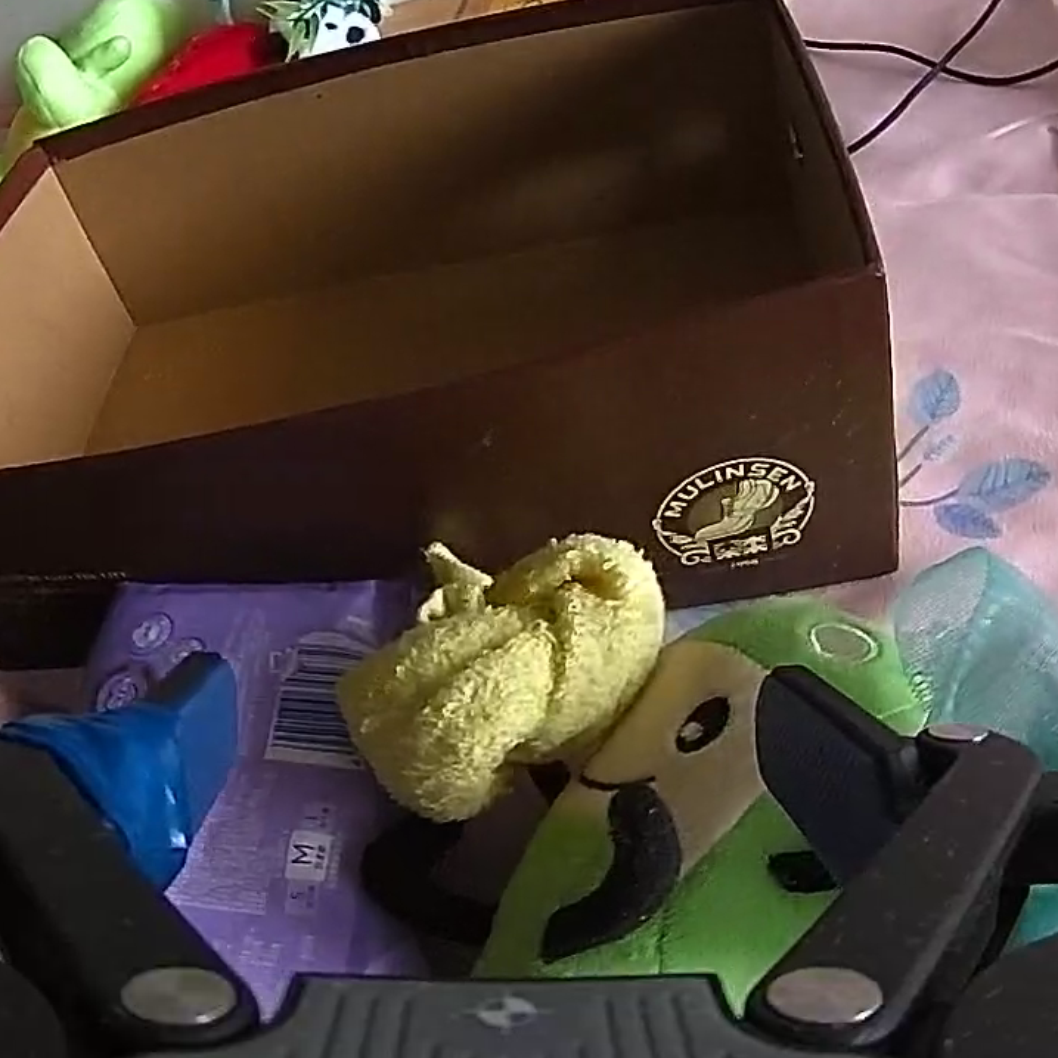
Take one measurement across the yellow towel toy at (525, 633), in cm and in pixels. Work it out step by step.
Real size ~ 7.2 cm
Endpoints: (405, 811), (593, 534)
Size in pixels = sqrt((593 - 405)**2 + (811 - 534)**2) = 335 px
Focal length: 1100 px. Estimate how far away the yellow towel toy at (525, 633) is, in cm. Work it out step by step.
Depth = focal length * real size / size in pixels = 1100 * 7.2 / 335 = 23.6 cm
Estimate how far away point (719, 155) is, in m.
0.438
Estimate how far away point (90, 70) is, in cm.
65.0
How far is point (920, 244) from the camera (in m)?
0.418
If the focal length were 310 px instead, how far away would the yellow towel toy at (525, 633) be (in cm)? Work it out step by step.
Depth = focal length * real size / size in pixels = 310 * 7.2 / 335 = 6.7 cm
